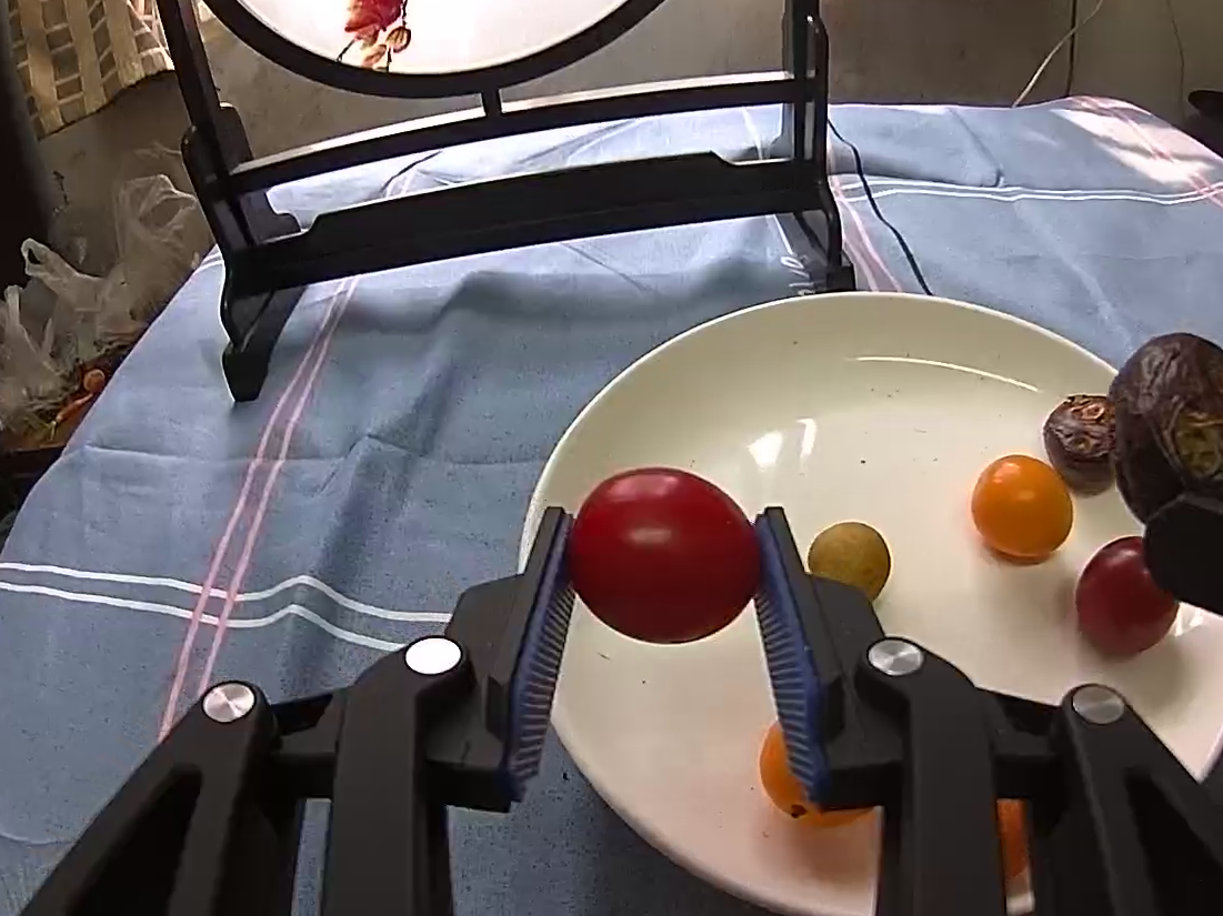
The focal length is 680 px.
To tow the red tomato at x=661, y=554 farther from the yellow-green fruit at x=852, y=554, which way should the robot drag it, right or left?
A. right B. left
Answer: B. left
If you kept only the pixel columns with index above width / 2, would the part of the white plate at x=865, y=404 still be visible?
A. yes B. no
Answer: A. yes
Should the photographer's focus distance for the red tomato at x=661, y=554 be set nearer or farther compared with that for the orange tomato at x=1019, y=494?
A. nearer B. farther
Answer: A. nearer
Cutting a strip off one side of this photo to lose the red tomato at x=661, y=554 but keep the yellow-green fruit at x=852, y=554, which side should I cut, right or left?
A. left B. right
Answer: A. left
